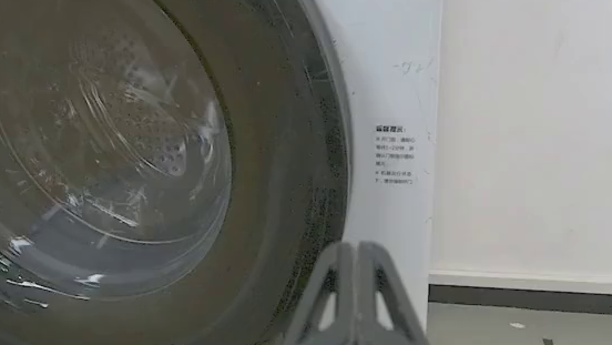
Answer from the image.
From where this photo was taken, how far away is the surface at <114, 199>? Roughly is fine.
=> 21 inches
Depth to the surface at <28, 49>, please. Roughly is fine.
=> 20 inches
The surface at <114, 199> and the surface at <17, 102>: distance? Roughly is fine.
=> 5 inches
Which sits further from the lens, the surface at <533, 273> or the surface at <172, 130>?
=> the surface at <533, 273>
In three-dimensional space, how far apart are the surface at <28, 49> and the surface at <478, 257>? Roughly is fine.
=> 31 inches
